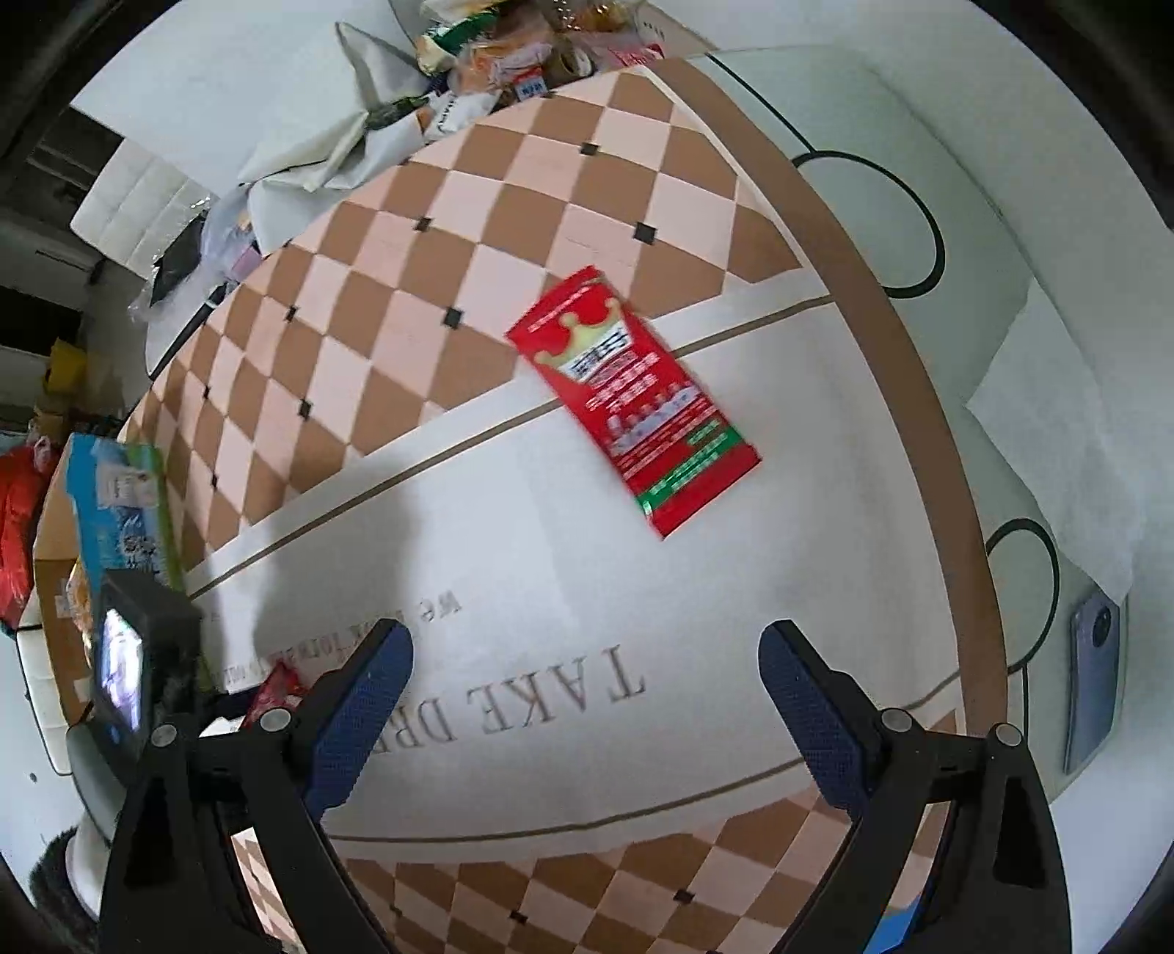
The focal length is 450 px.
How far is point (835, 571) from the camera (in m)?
0.195
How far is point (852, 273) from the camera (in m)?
0.197
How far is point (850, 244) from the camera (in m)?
0.197
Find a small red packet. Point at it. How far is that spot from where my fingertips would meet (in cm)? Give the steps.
Where the fingertips would meet: at (587, 623), depth ≈ 12.9 cm
Small red packet: at (674, 448), depth ≈ 20.3 cm
Ahead = object depth − fingertip depth = 20.3 − 12.9 = 7.4 cm
Right of the fingertips ≈ 4.0 cm
Down from the fingertips ≈ -5.9 cm
Distance = √(ahead² + right² + down²) = √(7.4² + 4.0² + (-5.9)²) = 10.3 cm
